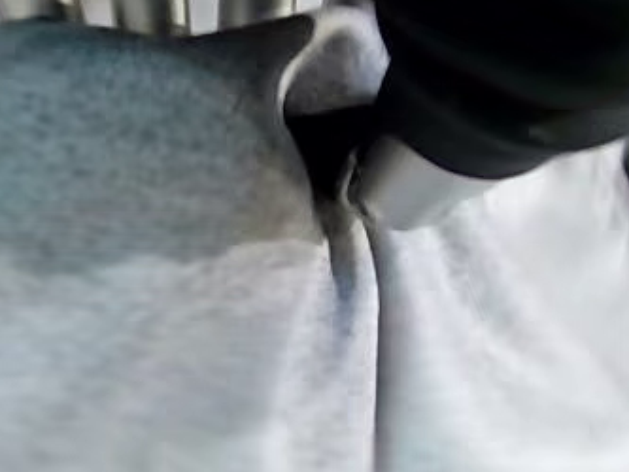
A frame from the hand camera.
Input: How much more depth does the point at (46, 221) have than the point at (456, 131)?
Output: Depth difference is 3 cm.
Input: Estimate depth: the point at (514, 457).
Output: Roughly 15 cm from the viewpoint.
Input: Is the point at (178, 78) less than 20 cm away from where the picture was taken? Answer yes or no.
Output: Yes
